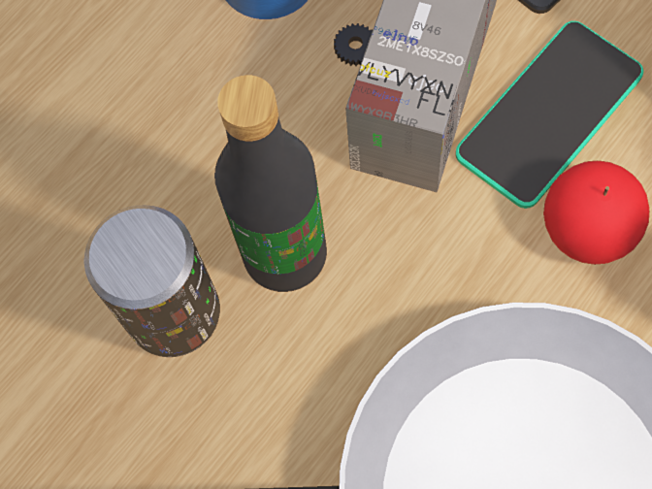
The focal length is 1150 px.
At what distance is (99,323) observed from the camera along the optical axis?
800 millimetres

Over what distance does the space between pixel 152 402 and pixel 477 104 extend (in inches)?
12.50

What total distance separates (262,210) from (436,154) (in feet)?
0.497

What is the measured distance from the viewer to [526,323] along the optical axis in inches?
29.56

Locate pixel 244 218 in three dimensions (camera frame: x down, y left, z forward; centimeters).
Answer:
(-1.5, 4.8, 67.6)

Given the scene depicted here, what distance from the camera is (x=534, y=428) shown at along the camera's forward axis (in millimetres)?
755

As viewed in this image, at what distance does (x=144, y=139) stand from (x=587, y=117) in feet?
1.064

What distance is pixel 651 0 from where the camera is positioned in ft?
2.842

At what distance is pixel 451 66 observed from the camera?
745 millimetres

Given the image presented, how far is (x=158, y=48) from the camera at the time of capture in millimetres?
873

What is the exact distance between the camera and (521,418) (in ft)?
2.487

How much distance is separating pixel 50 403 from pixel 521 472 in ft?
1.046

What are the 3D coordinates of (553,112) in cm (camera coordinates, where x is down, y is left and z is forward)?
(-9.6, -16.5, 82.9)

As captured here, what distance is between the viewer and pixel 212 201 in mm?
828

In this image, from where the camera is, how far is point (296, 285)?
0.793 m

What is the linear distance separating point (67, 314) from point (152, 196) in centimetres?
10.4

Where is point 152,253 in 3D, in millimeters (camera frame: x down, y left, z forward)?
(5, 103, 685)
